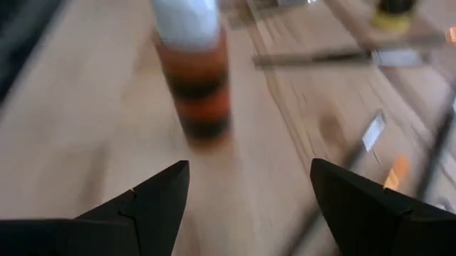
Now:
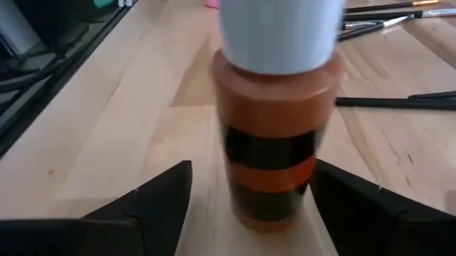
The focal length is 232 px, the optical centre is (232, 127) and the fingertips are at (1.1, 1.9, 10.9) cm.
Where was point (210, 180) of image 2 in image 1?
[169, 127]
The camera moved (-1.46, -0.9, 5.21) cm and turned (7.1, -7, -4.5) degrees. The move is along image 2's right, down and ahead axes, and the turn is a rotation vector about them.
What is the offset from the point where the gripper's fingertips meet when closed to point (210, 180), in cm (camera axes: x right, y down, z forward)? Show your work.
Same point in image 1: (169, 127)
Lens distortion: small
Corrected for the turn = (169, 127) rotated by (-7.1, 7, 4.5) degrees = (197, 152)
Shift in y = 152 - 180 = -28 px
Pixels from centre = 152 - 127 = 25 px
Depth = (focal length × move down - pixels from centre × move ahead) / shift = (232 × (-0.9) - 25 × 5.21) / (-28) = (-208.8 - 130.25) / (-28) = -339.05 / (-28) = 12.1 cm
Right of the camera = (x - centre x) × depth / focal length = (210 - 232) × 12.1 / 232 = -1.1 cm
Down from the camera = (y - centre y) × depth / focal length = (180 - 127) × 12.1 / 232 = 2.8 cm
From the fingertips = (right, down, depth) - fingertips = (-1.1, 2.8, 12.1) - (1.1, 1.9, 10.9) = (-2.2, 0.9, 1.2) cm
Would closing now pinch that exact spot? maybe
